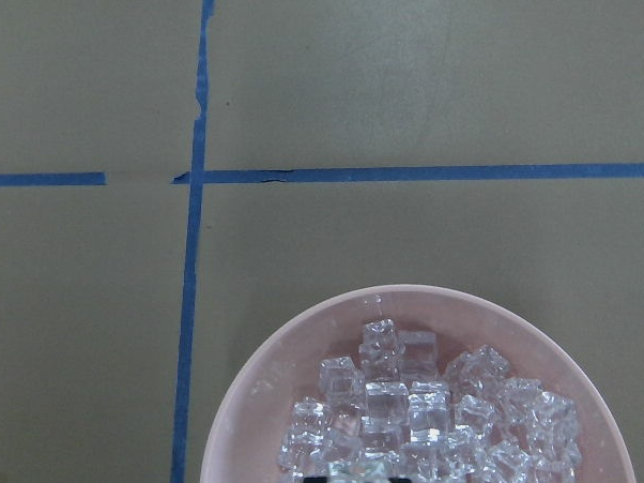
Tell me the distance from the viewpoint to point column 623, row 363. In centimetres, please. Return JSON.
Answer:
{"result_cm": 33}
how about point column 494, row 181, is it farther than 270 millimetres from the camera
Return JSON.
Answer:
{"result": true}
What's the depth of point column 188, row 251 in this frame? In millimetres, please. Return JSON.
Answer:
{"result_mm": 364}
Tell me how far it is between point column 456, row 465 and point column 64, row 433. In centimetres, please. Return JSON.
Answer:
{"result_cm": 27}
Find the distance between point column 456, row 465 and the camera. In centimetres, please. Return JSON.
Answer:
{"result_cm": 27}
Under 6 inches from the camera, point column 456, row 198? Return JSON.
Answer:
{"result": false}
